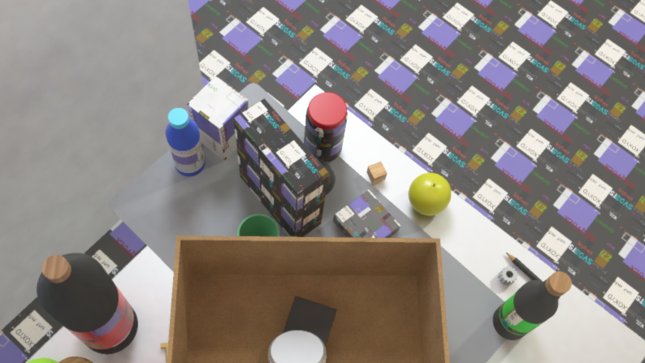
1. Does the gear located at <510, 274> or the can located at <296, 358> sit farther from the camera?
the gear
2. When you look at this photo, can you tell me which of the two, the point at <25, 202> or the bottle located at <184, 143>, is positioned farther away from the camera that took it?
the point at <25, 202>
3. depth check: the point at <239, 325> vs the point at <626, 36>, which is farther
the point at <626, 36>
